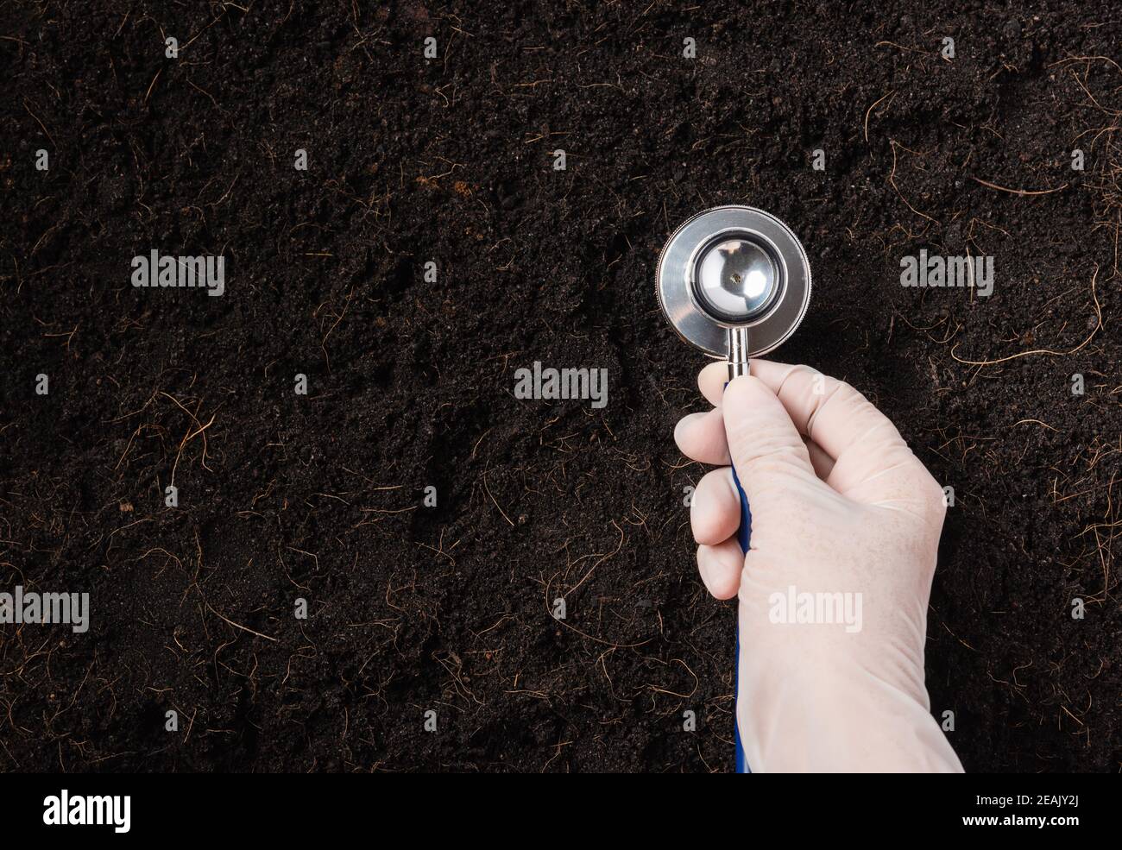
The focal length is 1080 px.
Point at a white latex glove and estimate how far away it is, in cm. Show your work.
Position in the image: (819, 549)
Edge pixels: (772, 363), (866, 771)
Size in pixels = √((866 − 772)² + (771 − 363)²) = 419 px
True size ≈ 12.5 cm
Distance = focal length × true size ÷ size in pixels = 1080 × 12.5 ÷ 419 = 32.2 cm
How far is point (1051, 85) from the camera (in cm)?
37.4
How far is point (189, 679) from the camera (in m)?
0.37
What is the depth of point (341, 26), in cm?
37.4
